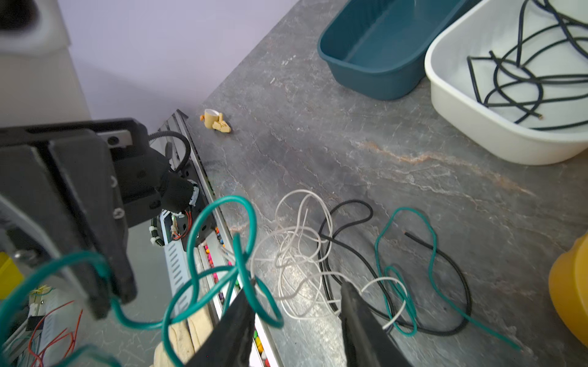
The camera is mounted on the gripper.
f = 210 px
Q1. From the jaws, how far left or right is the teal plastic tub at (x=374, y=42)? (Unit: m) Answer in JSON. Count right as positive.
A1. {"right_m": 0.138}

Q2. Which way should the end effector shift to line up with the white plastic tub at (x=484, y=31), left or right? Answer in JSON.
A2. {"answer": "right"}

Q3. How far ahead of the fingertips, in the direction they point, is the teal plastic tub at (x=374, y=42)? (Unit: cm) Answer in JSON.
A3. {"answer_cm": 35.0}

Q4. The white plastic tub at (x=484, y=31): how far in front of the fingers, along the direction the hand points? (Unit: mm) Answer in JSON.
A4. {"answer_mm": 220}

